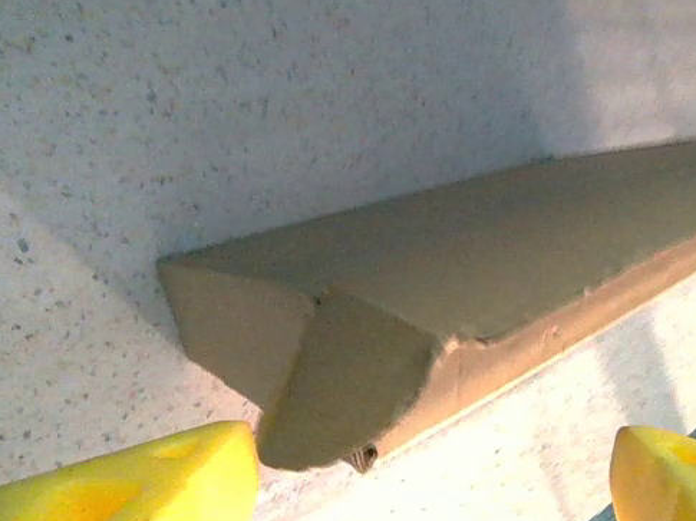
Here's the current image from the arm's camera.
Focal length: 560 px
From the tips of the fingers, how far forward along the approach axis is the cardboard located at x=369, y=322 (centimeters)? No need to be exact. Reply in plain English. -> 3 cm from the fingertips.
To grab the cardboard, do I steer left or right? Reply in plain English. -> It's left for the cardboard.
